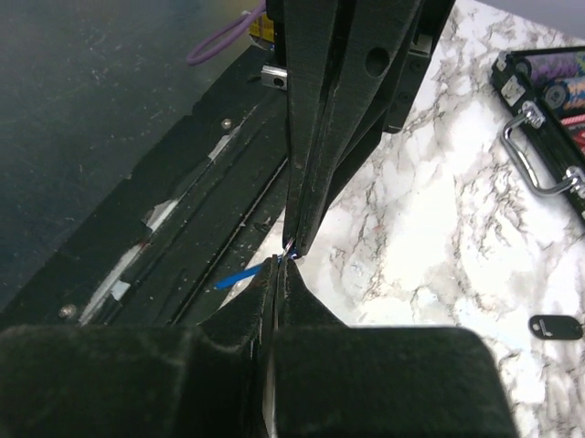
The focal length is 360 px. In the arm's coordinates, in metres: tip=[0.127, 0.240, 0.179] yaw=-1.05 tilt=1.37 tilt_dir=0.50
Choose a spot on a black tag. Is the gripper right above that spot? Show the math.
Black tag: pixel (549, 328)
Spot straight below the gripper: (267, 342)
Error right in the picture ≈ 0.253 m
Error up in the picture ≈ 0.011 m
Picture right, in the arm's axes = (cos(yaw), sin(yaw)) = (cos(-1.05), sin(-1.05)) = (0.498, -0.867)
Picture up, in the arm's axes = (-sin(yaw), cos(yaw)) = (0.867, 0.498)
Move = error right × picture right + error up × picture up = 0.253 × (0.498, -0.867) + 0.011 × (0.867, 0.498) = (0.136, -0.214) m
Target = tip + move = (0.127, 0.240) + (0.136, -0.214) = (0.263, 0.026) m
Length of the move = √(0.136² + (-0.214)²) = 0.254 m
Lined up (within 0.02 m)? 0.254 ≥ 0.02, so no
